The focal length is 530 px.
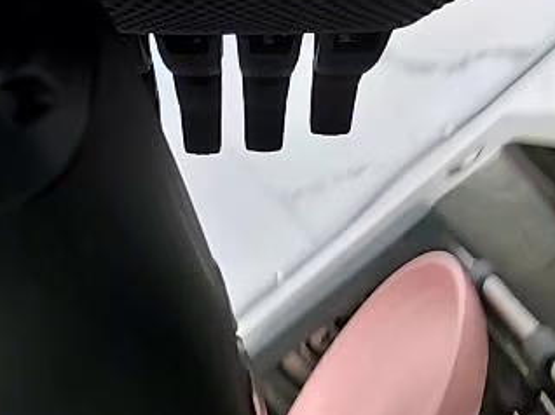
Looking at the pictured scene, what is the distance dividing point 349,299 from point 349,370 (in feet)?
0.15

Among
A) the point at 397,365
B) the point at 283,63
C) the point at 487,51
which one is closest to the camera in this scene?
the point at 283,63

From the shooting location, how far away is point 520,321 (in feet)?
0.90

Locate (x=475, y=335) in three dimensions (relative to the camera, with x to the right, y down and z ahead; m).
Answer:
(0.076, 0.049, 0.210)

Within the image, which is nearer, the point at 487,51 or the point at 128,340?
the point at 128,340

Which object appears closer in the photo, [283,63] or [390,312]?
[283,63]

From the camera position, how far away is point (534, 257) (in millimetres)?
320

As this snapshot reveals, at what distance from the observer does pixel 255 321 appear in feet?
1.57

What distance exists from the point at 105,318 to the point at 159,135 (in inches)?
0.87

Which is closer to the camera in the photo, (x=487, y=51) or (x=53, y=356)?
(x=53, y=356)

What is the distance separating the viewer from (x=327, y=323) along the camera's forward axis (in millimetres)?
340

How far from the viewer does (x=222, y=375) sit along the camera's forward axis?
7.6 centimetres

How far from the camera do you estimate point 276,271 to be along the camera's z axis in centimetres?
50.5

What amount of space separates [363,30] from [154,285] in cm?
5.0

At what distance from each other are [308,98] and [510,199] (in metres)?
0.21

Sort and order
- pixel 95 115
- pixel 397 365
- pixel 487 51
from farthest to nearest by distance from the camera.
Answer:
pixel 487 51, pixel 397 365, pixel 95 115

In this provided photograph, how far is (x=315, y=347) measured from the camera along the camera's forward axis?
1.131 feet

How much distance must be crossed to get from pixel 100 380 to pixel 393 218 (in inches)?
12.39

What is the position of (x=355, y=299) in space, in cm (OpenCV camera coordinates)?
(4.8, 5.7, 33.4)

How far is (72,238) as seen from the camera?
0.05 meters

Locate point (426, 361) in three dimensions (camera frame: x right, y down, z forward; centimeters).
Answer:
(6.3, 6.6, 23.2)

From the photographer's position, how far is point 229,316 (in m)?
0.08
